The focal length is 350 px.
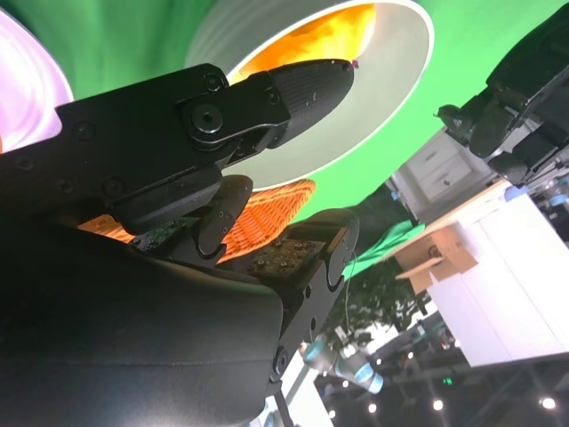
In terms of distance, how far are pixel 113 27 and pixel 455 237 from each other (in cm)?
254.0

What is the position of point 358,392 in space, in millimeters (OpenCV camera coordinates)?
(1092, 2838, 5389)

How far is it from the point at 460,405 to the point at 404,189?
3.718 metres

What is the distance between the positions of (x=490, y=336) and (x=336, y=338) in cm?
178.3

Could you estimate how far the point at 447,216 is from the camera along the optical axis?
208.2cm

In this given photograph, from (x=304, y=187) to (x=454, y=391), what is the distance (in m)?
5.502

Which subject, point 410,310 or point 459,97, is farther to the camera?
point 410,310

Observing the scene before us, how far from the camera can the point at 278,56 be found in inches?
7.65

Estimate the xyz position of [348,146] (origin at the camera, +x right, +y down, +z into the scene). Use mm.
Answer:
(59, -67, 348)

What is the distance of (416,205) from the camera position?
2.337 meters

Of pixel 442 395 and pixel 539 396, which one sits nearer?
pixel 539 396

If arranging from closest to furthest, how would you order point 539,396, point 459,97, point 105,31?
point 105,31 → point 459,97 → point 539,396

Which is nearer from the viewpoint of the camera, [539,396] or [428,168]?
[428,168]

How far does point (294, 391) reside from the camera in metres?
1.641

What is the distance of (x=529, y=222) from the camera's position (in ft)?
6.969

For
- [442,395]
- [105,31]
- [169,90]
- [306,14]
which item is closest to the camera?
[169,90]

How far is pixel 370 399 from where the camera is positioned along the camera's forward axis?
5357mm

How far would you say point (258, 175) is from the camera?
0.338m

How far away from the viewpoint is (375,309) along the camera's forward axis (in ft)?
15.467

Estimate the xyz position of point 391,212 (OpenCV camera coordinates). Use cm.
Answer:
(40.0, -0.1, 134.9)

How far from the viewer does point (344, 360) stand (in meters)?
1.336

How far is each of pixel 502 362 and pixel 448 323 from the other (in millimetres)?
437

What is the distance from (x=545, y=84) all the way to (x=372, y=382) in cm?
130.1
